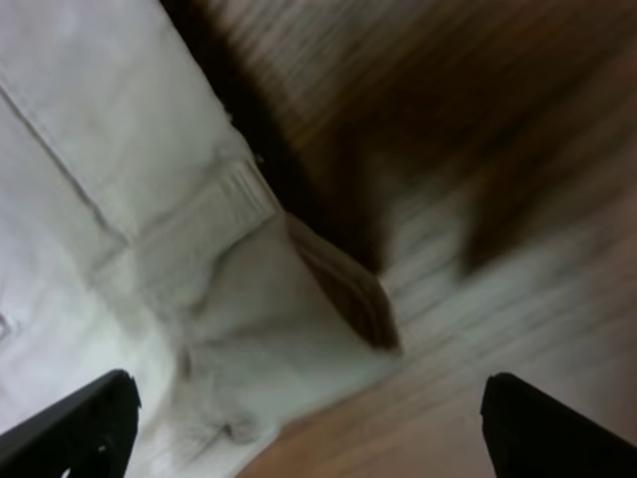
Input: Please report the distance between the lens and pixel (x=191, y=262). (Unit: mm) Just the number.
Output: 92
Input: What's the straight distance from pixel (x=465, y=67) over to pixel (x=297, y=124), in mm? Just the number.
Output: 40
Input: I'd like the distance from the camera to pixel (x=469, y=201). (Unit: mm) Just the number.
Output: 108
